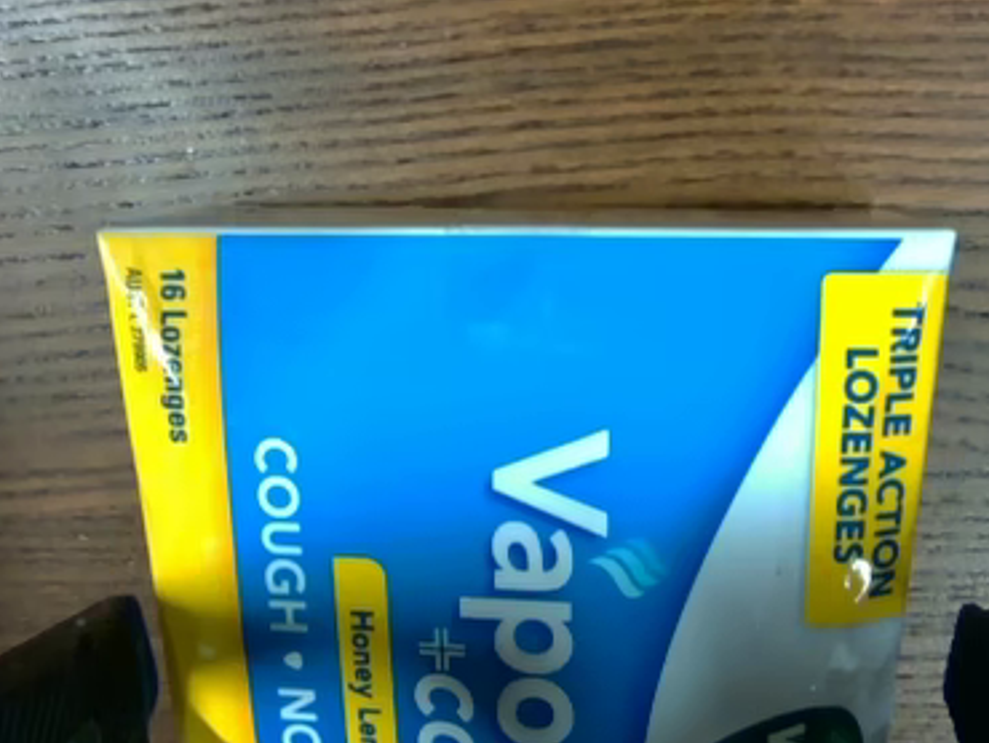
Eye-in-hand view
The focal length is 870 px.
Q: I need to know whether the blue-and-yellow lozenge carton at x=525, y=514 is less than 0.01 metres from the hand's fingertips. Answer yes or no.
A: no
